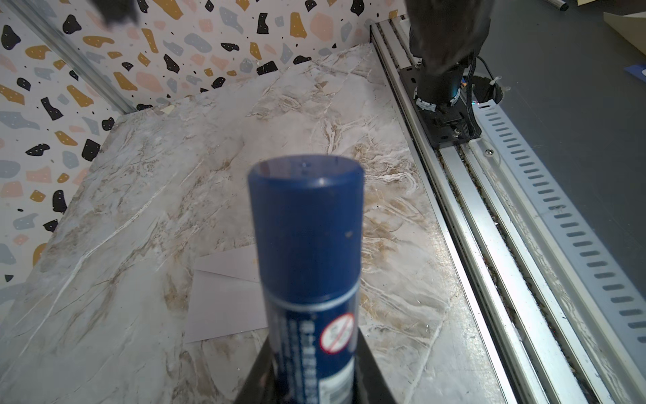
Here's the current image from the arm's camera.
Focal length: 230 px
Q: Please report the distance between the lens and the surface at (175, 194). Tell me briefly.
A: The surface at (175, 194) has a depth from the camera of 43.0cm.
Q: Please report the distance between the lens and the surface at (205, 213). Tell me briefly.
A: The surface at (205, 213) has a depth from the camera of 39.0cm.
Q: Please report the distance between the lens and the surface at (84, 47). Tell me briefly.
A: The surface at (84, 47) has a depth from the camera of 55.2cm.
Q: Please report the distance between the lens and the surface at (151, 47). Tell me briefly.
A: The surface at (151, 47) has a depth from the camera of 56.8cm.
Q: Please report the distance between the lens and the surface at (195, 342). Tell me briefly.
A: The surface at (195, 342) has a depth from the camera of 28.9cm.
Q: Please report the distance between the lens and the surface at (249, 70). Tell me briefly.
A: The surface at (249, 70) has a depth from the camera of 62.7cm.
